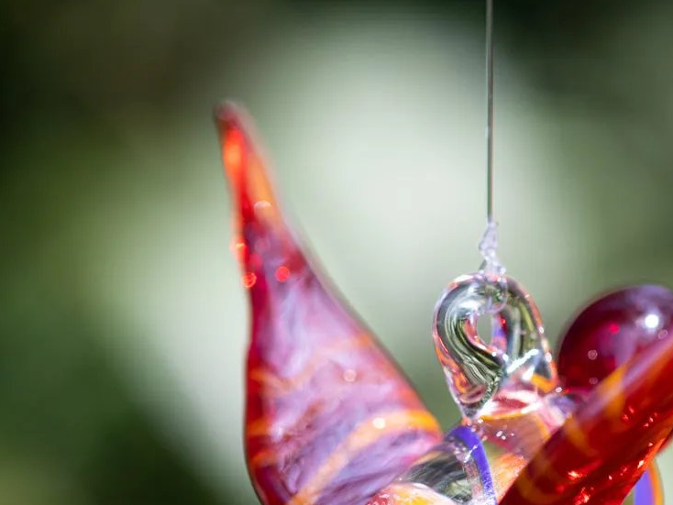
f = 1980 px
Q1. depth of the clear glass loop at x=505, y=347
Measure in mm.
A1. 193

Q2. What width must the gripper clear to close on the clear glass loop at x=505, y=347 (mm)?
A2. 11

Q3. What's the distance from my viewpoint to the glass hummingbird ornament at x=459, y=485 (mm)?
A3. 185

